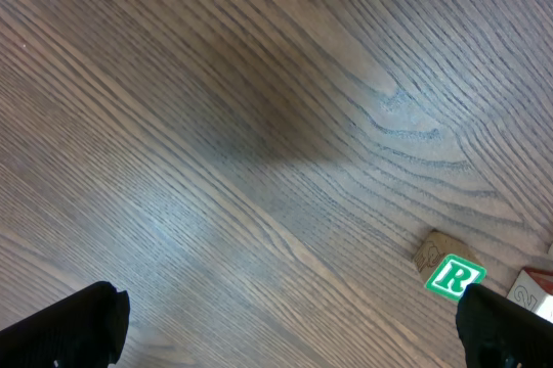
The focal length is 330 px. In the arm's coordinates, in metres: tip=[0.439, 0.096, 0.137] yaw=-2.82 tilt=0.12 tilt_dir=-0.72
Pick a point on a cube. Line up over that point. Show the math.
Cube: pixel (542, 291)
Spot straight below the gripper: (293, 162)
Error right in the image ≈ 0.171 m
Error up in the image ≈ -0.078 m
Image right, in the arm's axes = (cos(yaw), sin(yaw)) = (cos(-2.82), sin(-2.82)) = (-0.949, -0.316)
Image up, in the arm's axes = (-sin(yaw), cos(yaw)) = (0.316, -0.949)
Move = error right * image right + error up * image up = 0.171 * (-0.949, -0.316) + (-0.078) * (0.316, -0.949) = (-0.187, 0.020) m
New position = tip + move = (0.439, 0.096) + (-0.187, 0.020) = (0.252, 0.116) m
Length of the move = sqrt((-0.187)^2 + 0.020^2) = 0.188 m
Already lined up (within 0.02 m)? 0.188 >= 0.02, so no
